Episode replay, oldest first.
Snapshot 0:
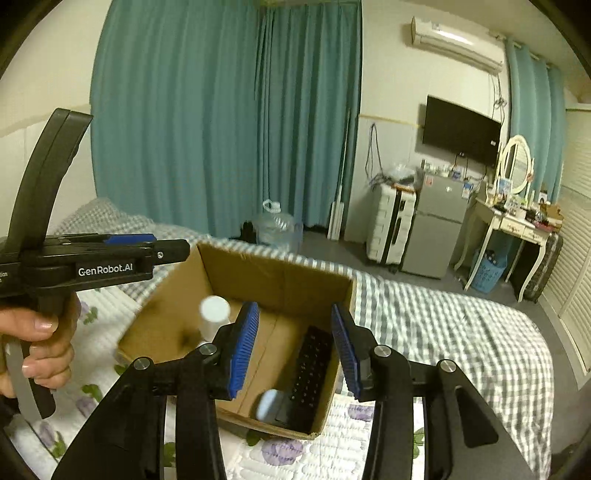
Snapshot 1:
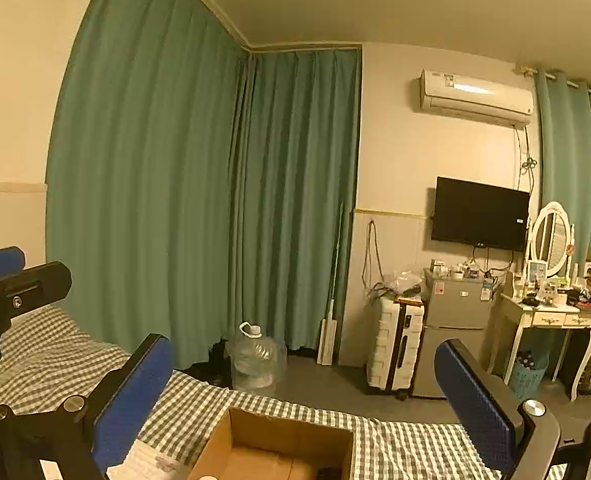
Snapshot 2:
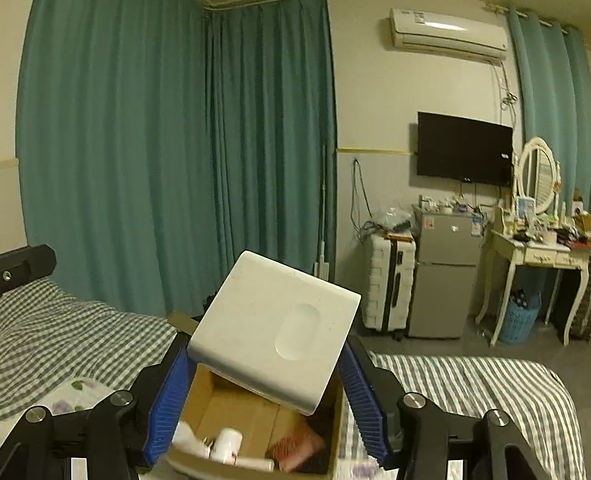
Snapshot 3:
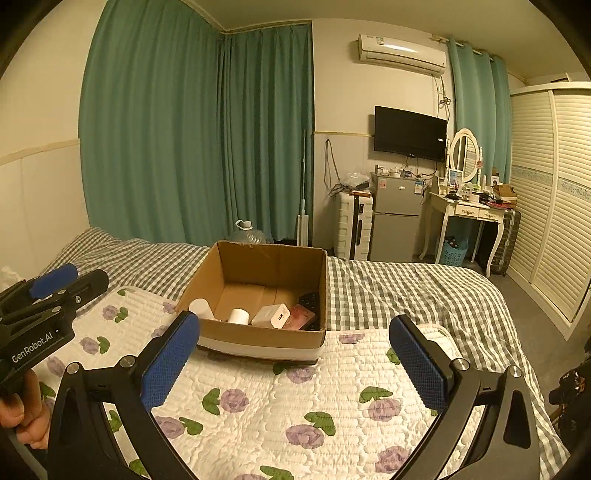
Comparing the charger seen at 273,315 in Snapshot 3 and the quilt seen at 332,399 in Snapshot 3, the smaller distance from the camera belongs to the quilt.
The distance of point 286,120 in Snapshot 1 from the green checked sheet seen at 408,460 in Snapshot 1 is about 2.262 metres.
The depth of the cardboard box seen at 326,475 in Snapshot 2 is 0.251 metres.
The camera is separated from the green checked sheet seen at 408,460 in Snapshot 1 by 0.467 metres.
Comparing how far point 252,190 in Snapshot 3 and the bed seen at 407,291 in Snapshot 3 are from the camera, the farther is point 252,190 in Snapshot 3.
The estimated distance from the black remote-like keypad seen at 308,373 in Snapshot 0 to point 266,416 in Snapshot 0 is 0.074 metres.
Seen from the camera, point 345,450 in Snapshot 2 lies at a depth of 0.370 metres.
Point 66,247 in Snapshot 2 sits 1.001 metres from the camera.
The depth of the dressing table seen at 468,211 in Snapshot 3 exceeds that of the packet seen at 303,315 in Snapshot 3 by 1.086 metres.
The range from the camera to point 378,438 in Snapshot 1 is 0.534 metres.
